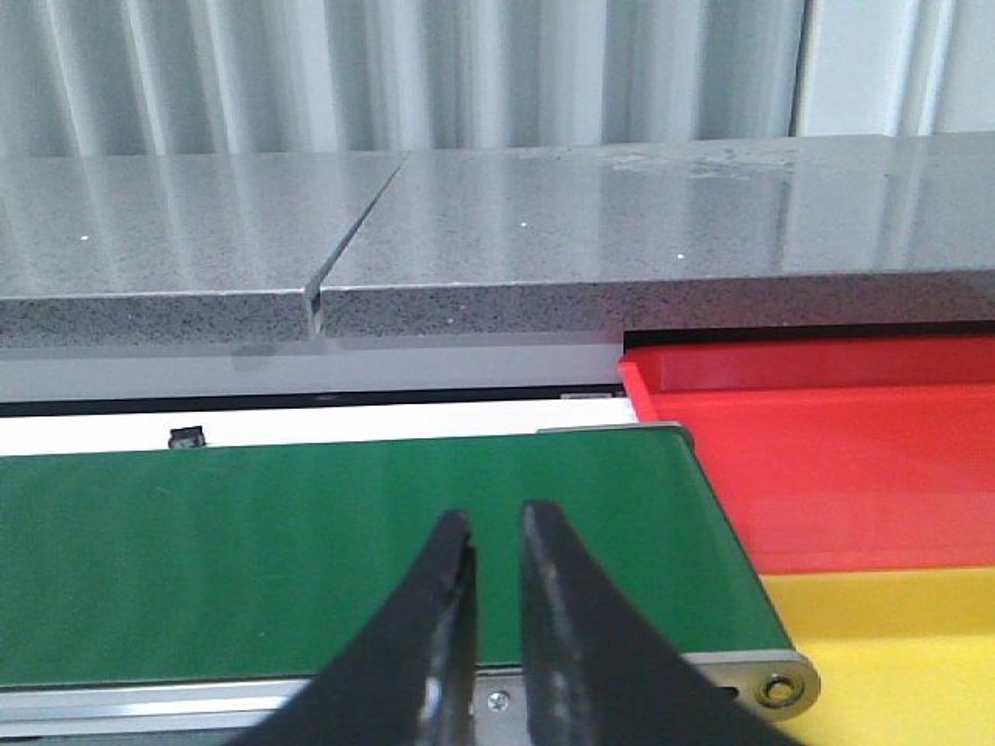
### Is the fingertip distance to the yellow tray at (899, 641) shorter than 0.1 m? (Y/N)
N

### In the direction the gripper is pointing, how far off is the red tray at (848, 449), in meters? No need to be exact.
0.32

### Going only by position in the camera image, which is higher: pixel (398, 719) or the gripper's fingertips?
the gripper's fingertips

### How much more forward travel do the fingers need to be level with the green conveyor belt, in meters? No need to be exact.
0.16

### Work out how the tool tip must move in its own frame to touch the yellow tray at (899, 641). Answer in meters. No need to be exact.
right 0.17, down 0.16 and forward 0.17

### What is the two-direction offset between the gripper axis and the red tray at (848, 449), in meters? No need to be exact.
right 0.22 and down 0.15

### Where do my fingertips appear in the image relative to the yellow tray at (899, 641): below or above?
above

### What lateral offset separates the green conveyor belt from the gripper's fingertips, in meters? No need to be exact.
left 0.12

